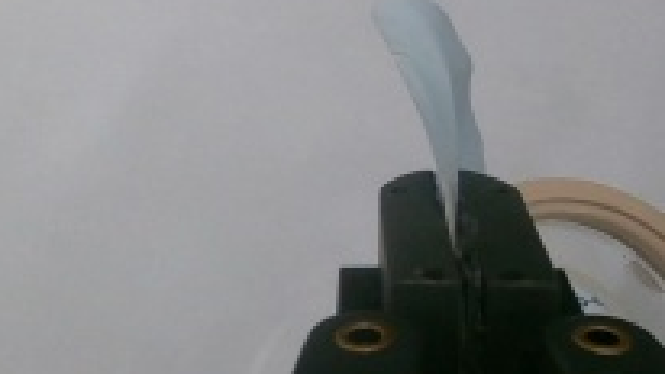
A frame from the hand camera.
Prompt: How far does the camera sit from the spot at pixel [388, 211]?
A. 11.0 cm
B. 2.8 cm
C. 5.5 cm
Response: A

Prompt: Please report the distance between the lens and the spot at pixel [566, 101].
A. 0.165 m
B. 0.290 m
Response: B

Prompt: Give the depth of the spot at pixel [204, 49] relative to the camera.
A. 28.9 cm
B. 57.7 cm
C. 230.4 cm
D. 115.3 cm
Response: A

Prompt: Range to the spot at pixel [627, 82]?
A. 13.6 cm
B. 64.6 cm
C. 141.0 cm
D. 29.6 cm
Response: D

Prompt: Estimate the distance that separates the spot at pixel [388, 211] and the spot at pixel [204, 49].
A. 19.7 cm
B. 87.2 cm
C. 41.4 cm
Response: A

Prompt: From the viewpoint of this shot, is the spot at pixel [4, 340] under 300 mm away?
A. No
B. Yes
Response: B

